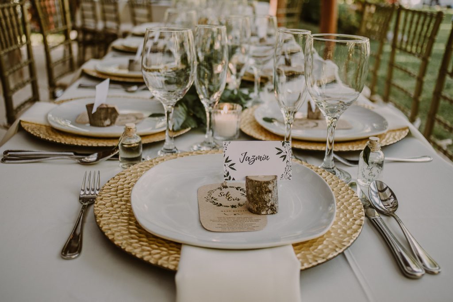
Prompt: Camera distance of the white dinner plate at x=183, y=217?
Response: 74.1 centimeters

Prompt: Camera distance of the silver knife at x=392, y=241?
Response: 72.6 centimeters

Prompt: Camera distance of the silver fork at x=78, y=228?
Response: 73.9 centimeters

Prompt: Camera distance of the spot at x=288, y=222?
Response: 73.6 centimeters

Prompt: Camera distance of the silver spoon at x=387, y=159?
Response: 96.5 centimeters

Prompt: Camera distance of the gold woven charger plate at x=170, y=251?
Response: 67.5 centimeters

